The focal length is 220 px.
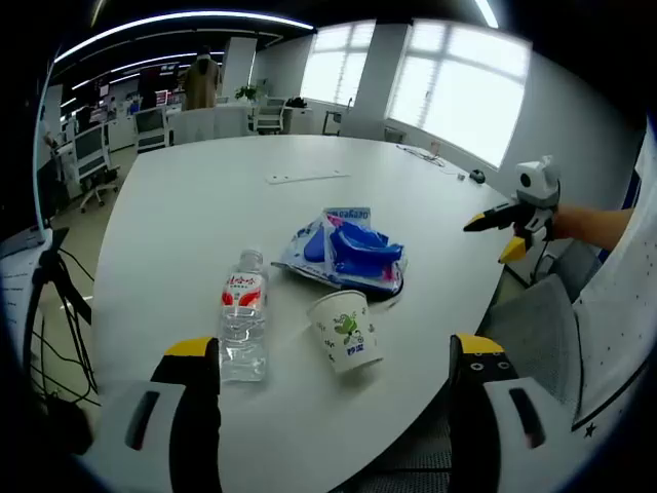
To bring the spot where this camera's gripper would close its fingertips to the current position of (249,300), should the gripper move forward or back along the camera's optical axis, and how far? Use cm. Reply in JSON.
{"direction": "forward", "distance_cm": 8.3}

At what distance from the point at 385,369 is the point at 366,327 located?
0.076 metres

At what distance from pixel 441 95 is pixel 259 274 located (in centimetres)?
294.4

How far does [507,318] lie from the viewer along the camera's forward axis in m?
0.282

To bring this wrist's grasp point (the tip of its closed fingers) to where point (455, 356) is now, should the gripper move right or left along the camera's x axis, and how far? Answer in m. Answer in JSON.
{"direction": "right", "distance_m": 0.061}

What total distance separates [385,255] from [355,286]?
0.071m

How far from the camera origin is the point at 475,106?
171.7cm

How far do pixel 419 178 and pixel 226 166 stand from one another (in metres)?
0.825

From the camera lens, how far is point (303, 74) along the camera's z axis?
353.7cm

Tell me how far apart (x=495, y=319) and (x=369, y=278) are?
0.894ft

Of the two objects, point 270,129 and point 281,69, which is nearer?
point 270,129

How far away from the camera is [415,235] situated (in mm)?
496

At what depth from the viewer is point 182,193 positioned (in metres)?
0.432

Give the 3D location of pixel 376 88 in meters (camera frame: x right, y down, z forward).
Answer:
(0.617, -2.296, 2.543)

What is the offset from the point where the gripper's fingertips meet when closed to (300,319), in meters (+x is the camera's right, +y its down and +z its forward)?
(-0.041, 0.046, 0.139)

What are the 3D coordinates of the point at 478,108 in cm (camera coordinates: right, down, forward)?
(166.7, -157.1, 169.8)

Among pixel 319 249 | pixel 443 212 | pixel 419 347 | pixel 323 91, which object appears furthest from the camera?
pixel 323 91

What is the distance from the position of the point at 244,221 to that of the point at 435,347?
0.402 m

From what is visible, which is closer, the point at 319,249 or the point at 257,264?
the point at 257,264

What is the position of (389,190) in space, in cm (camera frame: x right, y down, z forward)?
(18.5, -18.1, 69.2)

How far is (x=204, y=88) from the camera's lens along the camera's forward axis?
164.8 cm

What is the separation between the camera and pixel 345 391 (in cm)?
19.9

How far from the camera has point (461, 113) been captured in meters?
1.897

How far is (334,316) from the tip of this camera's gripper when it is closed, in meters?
0.092

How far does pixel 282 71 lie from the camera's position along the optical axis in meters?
3.918

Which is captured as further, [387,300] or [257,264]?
[387,300]

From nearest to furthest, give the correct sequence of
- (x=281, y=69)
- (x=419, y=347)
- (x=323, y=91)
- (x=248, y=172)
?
(x=419, y=347) < (x=248, y=172) < (x=323, y=91) < (x=281, y=69)
